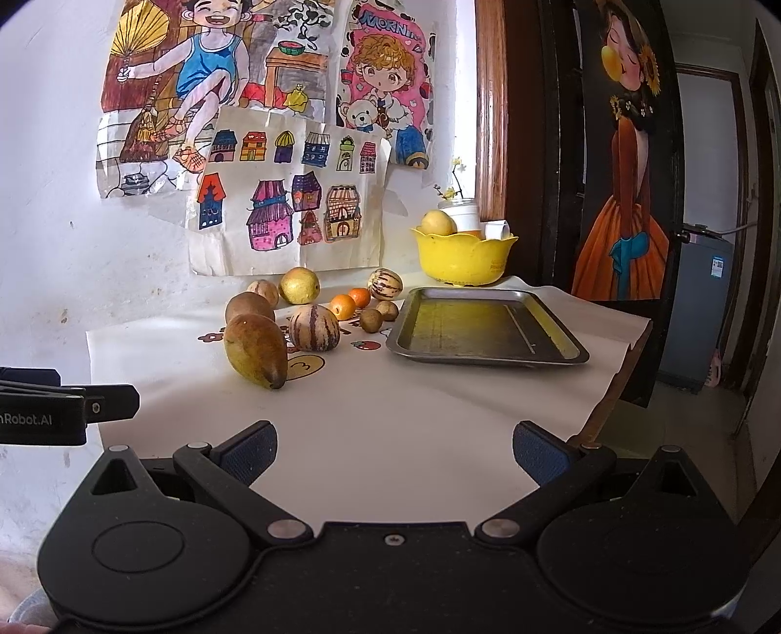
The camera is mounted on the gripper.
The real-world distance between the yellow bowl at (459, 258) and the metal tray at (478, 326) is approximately 22 centimetres.
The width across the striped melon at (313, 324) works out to 5 centimetres.
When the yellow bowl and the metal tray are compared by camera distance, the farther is the yellow bowl.
